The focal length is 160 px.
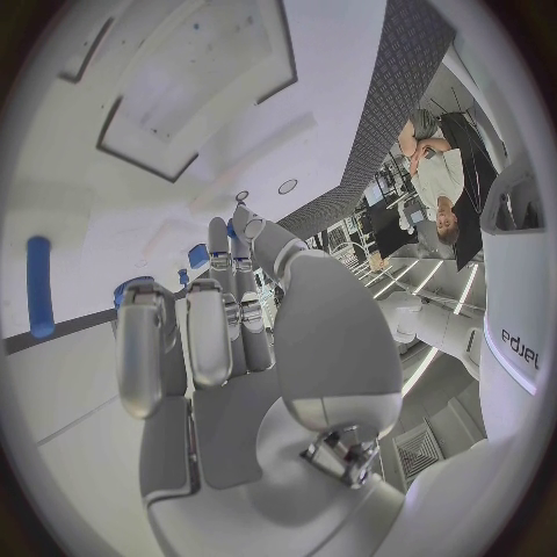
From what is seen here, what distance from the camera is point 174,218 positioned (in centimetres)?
11.0

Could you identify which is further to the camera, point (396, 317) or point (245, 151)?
point (396, 317)

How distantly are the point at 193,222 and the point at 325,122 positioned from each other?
0.128 metres

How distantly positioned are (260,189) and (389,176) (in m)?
2.783

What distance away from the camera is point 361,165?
7.52 inches

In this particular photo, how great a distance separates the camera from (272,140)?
0.289 ft

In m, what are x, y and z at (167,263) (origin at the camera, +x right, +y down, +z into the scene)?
(-0.133, -0.014, 0.171)

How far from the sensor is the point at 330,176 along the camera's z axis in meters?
0.180

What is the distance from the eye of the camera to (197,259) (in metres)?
0.168

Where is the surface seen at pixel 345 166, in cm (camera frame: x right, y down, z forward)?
(9.5, -11.8, 17.5)

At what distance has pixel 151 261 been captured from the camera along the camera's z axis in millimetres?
145

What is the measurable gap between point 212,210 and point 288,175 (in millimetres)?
74

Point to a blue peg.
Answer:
(42,302)

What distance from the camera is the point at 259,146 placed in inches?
3.48

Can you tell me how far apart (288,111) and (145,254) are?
16.0cm

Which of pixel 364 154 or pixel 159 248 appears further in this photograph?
pixel 364 154

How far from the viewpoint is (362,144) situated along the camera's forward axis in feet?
0.460

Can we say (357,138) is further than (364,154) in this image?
No
